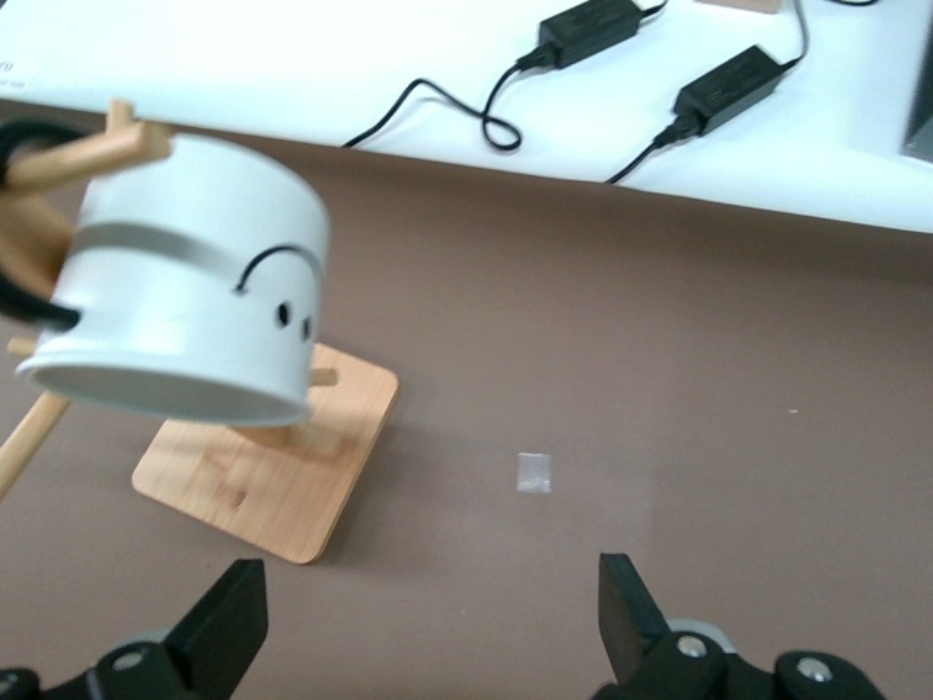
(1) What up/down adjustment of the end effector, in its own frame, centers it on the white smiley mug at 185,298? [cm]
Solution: 7.9 cm up.
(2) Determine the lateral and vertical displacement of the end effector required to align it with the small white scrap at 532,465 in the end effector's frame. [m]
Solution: 0.058 m to the right; 0.047 m down.
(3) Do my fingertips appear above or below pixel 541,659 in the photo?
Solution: Above.
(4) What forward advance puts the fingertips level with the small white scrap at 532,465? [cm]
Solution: Around 27.4 cm.
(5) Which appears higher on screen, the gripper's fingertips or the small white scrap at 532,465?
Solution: The small white scrap at 532,465.
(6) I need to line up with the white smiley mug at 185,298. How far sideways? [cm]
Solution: 7.8 cm to the left.
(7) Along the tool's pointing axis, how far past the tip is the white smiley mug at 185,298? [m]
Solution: Around 0.016 m.
